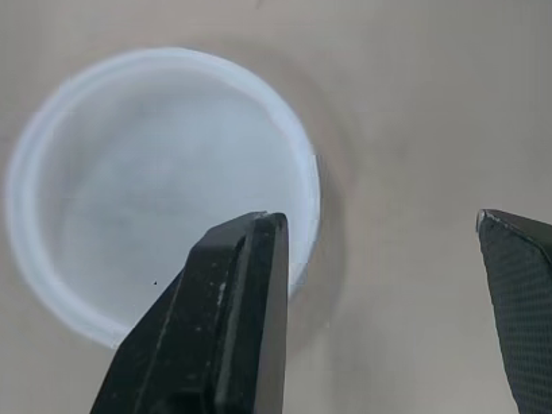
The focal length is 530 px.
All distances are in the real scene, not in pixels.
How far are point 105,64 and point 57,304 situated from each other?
5.0 cm

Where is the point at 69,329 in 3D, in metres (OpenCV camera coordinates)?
(-0.041, 0.025, 0.112)

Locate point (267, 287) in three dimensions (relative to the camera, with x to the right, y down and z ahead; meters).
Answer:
(-0.001, 0.011, 0.074)

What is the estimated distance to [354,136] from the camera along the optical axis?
114 mm

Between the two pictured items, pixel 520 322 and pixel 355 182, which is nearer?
pixel 520 322

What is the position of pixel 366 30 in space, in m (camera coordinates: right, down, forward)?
(0.020, -0.039, 0.114)

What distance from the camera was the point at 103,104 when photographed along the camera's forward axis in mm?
112

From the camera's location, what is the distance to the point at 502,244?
0.09 meters

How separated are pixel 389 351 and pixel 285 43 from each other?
70 millimetres

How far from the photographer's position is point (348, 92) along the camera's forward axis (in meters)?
0.11

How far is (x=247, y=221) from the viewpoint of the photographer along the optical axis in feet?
0.32

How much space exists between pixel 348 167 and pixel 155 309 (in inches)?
2.28

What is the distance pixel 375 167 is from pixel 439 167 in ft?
0.05

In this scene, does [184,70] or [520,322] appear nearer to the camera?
[520,322]

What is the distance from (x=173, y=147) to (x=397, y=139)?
1.90 inches

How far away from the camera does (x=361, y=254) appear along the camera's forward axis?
0.373 feet

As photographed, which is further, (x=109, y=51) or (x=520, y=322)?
(x=109, y=51)

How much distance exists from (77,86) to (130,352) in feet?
0.22

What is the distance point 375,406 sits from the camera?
11.4 centimetres

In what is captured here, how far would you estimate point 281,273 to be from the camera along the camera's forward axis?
10.1 centimetres

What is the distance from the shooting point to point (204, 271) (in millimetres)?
72
